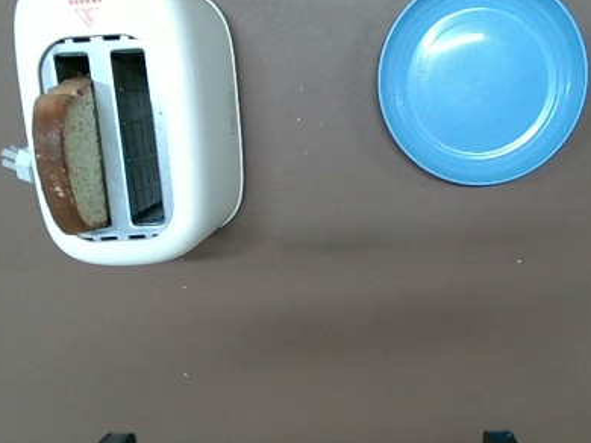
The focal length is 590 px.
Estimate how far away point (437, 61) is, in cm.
56.1
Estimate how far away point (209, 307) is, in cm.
62.6
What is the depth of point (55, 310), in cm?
62.9
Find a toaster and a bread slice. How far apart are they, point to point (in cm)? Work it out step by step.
Toaster: pixel (117, 25), depth ≈ 41.2 cm
Bread slice: pixel (68, 163), depth ≈ 38.7 cm
Difference across the image ≈ 10.2 cm
Depth difference = 41.2 - 38.7 = 2.5 cm
Straight-line distance = √(difference across the image² + depth difference²) = √(10.2² + 2.5²) = 10.5 cm
